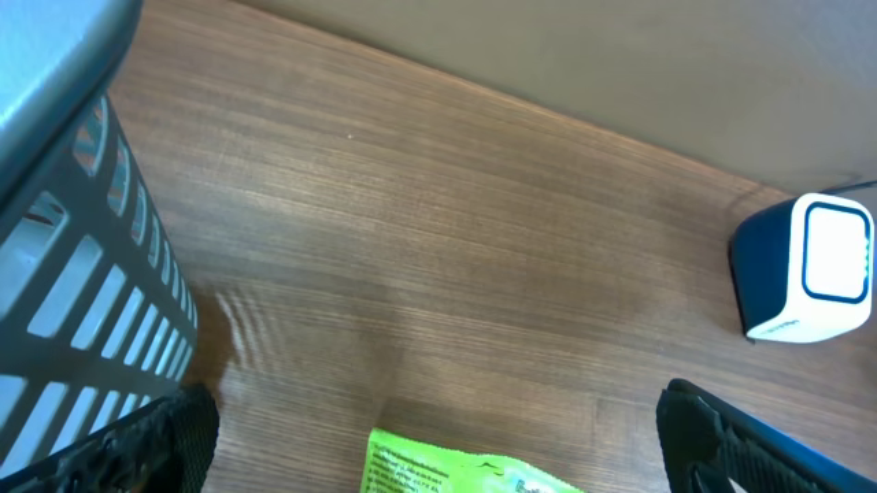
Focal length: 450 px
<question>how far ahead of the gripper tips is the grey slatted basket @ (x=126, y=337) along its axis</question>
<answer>6.7 cm.</answer>
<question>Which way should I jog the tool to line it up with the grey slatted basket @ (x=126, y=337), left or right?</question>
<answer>Pretty sure it's left.</answer>
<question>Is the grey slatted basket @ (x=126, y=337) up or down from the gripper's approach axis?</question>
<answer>It's down in the gripper's frame.</answer>
